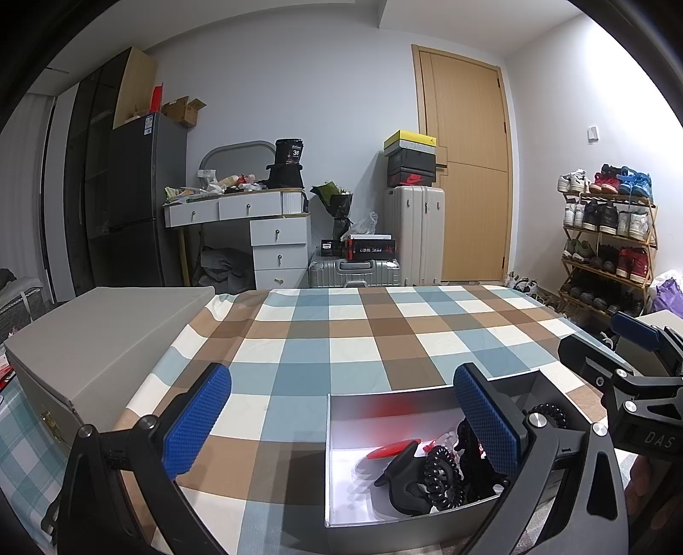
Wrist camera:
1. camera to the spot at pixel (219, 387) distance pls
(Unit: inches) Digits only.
3
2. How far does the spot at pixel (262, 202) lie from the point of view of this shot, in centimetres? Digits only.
138
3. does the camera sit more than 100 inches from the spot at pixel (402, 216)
no
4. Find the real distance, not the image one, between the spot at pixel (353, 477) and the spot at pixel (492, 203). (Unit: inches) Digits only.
91
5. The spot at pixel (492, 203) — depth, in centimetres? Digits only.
188
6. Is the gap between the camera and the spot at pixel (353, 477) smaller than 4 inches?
no
